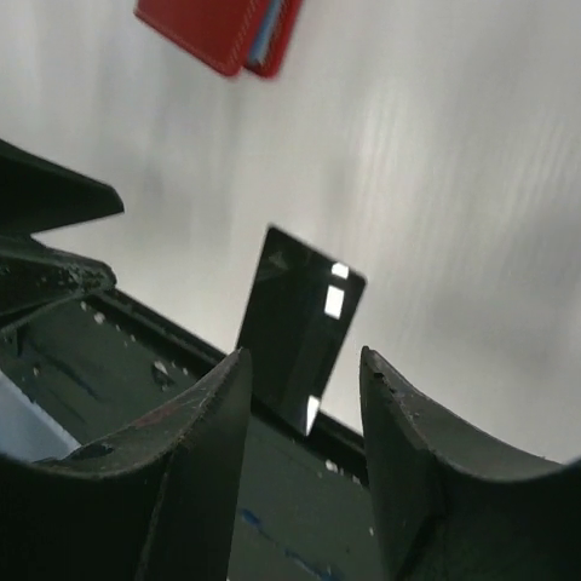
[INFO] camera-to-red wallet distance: 18.1 cm
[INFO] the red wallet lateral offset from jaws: 3.5 cm to the left
